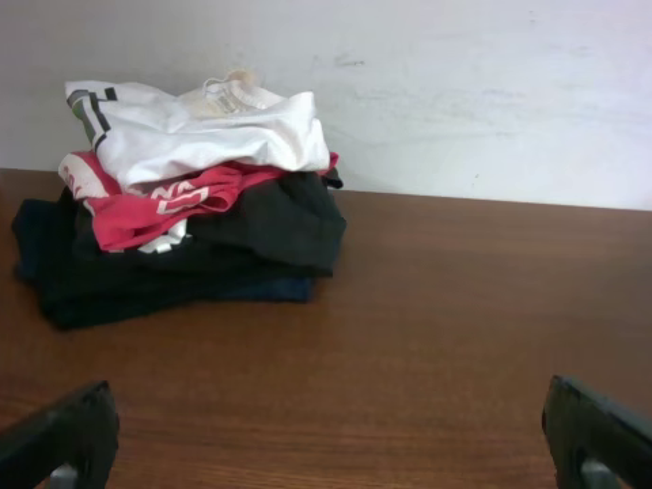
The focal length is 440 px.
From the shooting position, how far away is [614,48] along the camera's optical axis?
1.686 feet

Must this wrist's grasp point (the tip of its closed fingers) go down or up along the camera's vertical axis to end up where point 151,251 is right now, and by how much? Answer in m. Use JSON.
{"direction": "up", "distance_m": 0.028}

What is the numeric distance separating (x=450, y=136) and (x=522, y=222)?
0.146 metres

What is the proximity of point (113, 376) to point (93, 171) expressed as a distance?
17.6cm

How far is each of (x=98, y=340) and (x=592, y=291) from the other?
455 mm

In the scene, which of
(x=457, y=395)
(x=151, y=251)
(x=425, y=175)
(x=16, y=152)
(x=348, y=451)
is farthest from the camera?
(x=16, y=152)

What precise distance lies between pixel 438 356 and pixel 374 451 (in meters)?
0.103

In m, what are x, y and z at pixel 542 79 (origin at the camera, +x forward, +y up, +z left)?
(0.538, 0.204, -0.268)

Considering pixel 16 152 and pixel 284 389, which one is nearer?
pixel 284 389

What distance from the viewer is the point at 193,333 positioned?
0.365 meters

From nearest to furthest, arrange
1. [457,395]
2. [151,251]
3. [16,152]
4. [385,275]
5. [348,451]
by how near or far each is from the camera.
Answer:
[348,451] → [457,395] → [151,251] → [385,275] → [16,152]

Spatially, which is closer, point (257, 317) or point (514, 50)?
point (257, 317)

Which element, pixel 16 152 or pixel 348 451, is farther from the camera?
pixel 16 152

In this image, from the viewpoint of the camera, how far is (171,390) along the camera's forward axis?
1.024 feet

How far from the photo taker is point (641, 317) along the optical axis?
1.305 feet

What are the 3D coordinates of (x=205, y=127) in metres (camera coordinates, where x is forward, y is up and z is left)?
(0.392, 0.104, 0.106)

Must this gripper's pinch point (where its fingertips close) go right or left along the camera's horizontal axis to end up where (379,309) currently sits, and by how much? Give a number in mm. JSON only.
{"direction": "right", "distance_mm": 48}

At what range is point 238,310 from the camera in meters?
0.393

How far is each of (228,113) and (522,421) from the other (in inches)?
14.66

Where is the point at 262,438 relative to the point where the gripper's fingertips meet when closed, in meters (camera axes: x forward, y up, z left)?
(0.186, -0.089, 0.041)

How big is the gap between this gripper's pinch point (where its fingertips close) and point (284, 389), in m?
0.233

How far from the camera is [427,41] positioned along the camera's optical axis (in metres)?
0.530

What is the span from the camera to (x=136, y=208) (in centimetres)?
36.1

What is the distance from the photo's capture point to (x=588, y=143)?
0.569 metres

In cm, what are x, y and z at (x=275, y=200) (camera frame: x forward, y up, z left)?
(38.3, 3.8, 4.4)

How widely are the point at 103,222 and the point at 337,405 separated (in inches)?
9.07

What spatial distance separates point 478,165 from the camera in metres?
0.597
